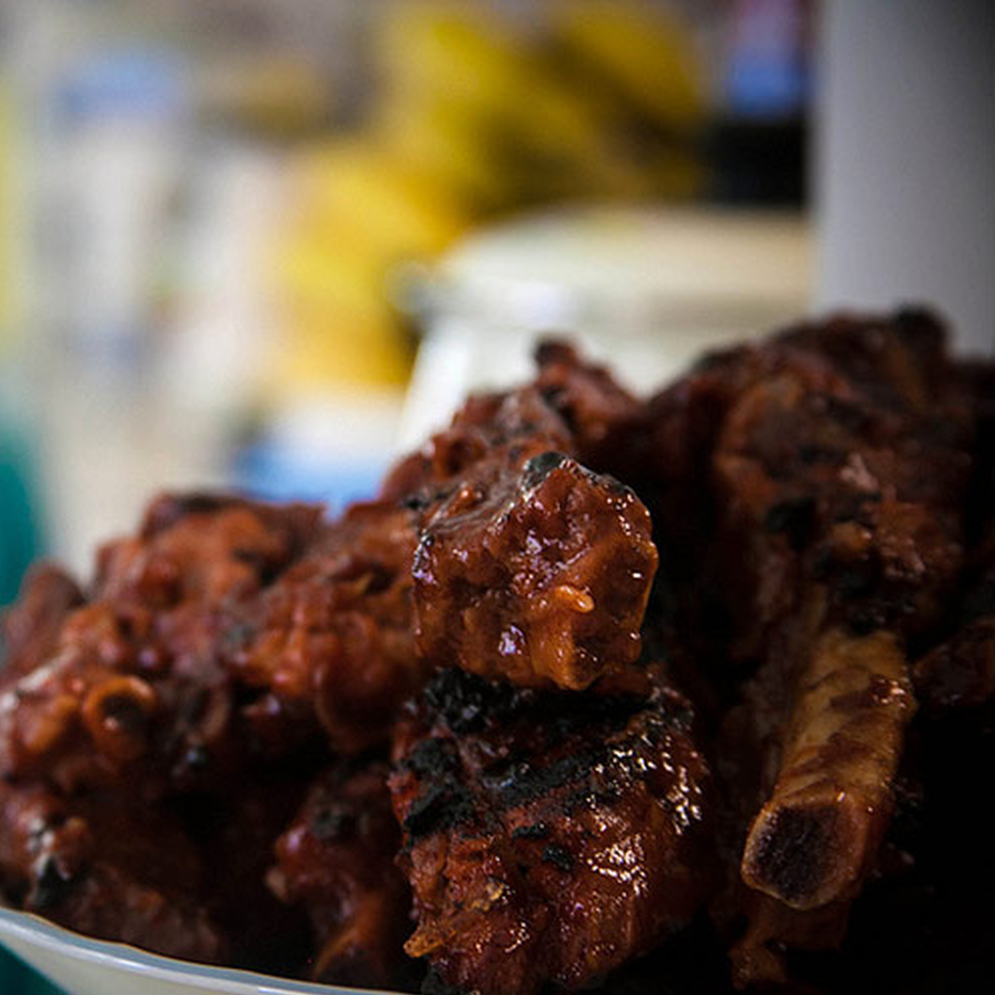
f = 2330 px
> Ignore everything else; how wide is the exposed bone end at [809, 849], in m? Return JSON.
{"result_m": 0.019}
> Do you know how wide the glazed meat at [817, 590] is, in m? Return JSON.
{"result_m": 0.043}
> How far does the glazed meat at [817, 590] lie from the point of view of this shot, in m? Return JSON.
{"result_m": 0.354}
